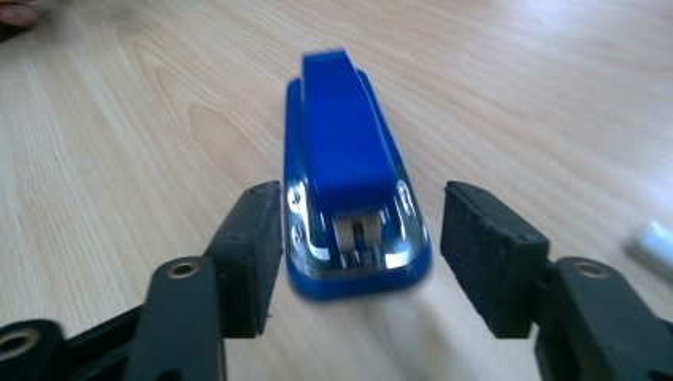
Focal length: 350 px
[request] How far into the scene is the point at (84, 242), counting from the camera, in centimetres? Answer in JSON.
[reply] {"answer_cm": 16.1}
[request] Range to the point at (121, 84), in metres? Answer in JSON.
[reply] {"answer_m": 0.239}
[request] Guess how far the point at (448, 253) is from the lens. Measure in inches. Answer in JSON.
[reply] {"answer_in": 3.8}
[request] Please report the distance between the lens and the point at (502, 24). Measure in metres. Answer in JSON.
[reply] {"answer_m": 0.243}
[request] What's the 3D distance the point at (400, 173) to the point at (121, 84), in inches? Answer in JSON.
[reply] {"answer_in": 8.3}
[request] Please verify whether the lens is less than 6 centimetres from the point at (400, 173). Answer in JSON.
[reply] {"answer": false}
